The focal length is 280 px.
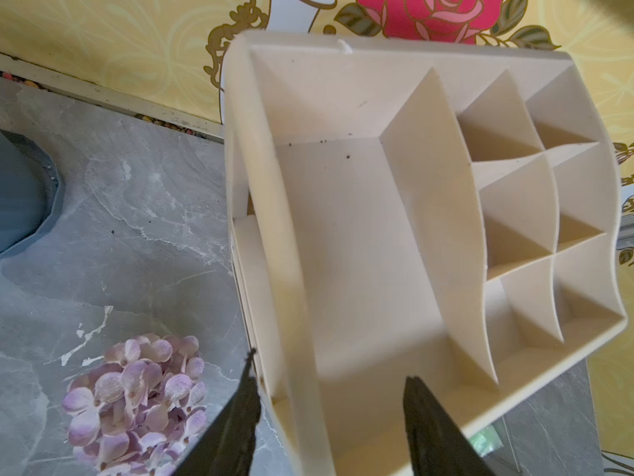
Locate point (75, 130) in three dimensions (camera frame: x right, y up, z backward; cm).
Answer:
(-28.2, 11.8, -33.9)

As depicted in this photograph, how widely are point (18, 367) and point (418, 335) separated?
36.0 cm

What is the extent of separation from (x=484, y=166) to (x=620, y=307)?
0.132 m

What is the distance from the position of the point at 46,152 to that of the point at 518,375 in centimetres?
45.2

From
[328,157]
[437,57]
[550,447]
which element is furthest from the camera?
[550,447]

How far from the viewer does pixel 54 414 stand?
0.273 metres

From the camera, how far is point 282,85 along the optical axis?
4.33 inches

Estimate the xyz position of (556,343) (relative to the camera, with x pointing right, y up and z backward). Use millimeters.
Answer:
(136, -56, -153)

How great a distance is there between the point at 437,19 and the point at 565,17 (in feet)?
0.346

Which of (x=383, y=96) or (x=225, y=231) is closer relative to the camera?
(x=383, y=96)

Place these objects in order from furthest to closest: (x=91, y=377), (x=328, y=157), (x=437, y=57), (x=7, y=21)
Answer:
(x=7, y=21)
(x=91, y=377)
(x=328, y=157)
(x=437, y=57)

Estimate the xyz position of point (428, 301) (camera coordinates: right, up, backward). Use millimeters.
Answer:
(65, -34, -159)

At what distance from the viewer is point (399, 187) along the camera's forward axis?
0.541 ft

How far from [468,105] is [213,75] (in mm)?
293

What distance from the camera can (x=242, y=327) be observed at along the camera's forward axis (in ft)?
1.101

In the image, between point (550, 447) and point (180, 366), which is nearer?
point (180, 366)

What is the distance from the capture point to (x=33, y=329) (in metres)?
0.284

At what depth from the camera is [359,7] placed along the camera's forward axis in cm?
24.3

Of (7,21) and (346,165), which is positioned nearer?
(346,165)

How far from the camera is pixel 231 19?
27.1 cm

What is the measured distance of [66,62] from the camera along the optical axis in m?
0.347

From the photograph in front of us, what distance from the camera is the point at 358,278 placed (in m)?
0.152

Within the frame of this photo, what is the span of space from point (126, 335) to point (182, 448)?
5.27 inches
